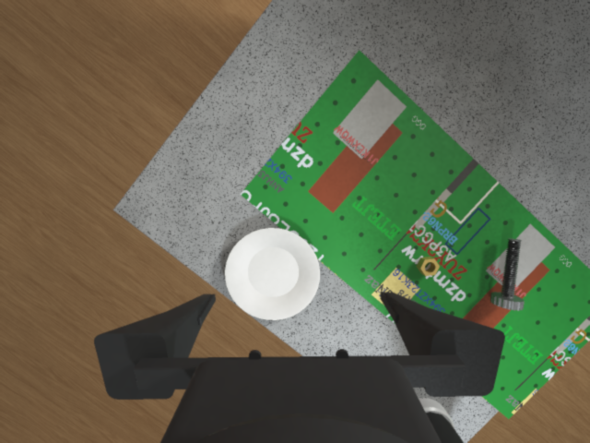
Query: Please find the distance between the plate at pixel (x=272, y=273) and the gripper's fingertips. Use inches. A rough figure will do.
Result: 9 inches
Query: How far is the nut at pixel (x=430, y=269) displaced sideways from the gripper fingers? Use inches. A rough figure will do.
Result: 8 inches right
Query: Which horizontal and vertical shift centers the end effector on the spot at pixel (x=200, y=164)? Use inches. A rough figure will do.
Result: 6 inches left / 3 inches up
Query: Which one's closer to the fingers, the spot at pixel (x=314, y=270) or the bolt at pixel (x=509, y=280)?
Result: The spot at pixel (x=314, y=270)
